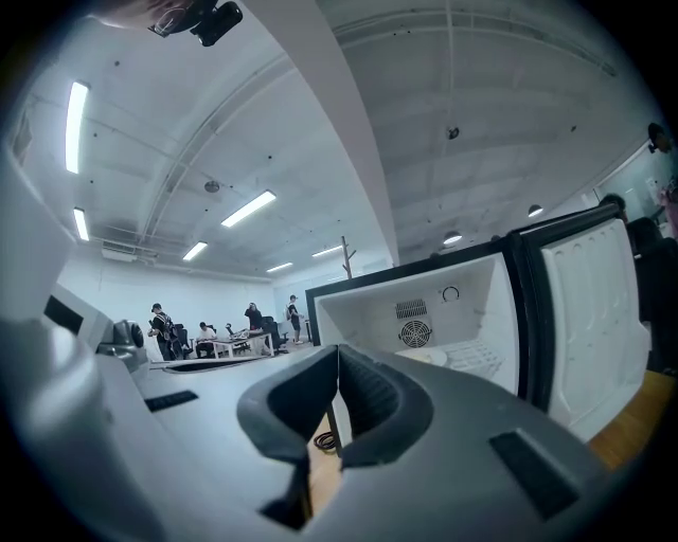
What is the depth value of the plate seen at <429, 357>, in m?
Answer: 0.32 meters.
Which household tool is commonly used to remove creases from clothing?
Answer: An iron
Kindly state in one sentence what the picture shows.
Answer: The picture shows a gripper in front of a small open refrigerator in a bright room, with several people in the background.
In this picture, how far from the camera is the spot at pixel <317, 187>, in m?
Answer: 2.96 meters.
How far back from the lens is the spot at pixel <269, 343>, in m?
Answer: 3.37 meters.
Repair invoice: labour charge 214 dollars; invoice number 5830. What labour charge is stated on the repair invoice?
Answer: 214 dollars
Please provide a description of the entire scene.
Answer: The wide-angle view shows a bright indoor room with white walls, a high ceiling and long light fixtures. In the foreground, a gripper with dark, curved fingers is positioned before a small open refrigerator with a white interior. Several people are standing or sitting in the background near a white table.
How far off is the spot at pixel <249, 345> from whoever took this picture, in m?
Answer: 3.60 meters.
